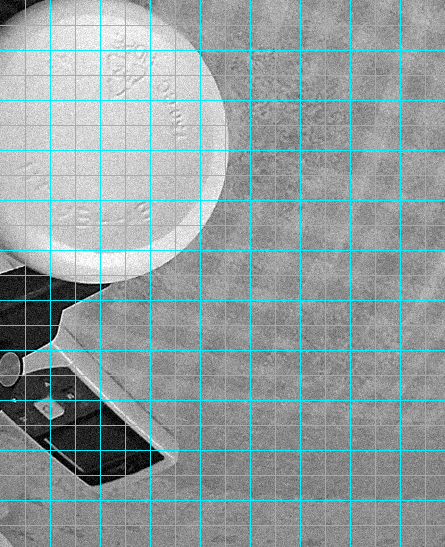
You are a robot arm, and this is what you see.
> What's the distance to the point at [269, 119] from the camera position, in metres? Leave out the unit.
0.16
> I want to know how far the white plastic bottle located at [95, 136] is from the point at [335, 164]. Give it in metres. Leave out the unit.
0.12
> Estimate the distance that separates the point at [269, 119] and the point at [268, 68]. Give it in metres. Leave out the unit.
0.02
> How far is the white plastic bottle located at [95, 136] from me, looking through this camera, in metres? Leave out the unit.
0.08
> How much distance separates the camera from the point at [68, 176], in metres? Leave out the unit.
0.08
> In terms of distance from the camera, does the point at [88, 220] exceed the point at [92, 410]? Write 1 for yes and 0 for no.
0
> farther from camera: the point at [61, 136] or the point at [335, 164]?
point at [335, 164]
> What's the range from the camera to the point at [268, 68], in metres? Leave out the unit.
0.15
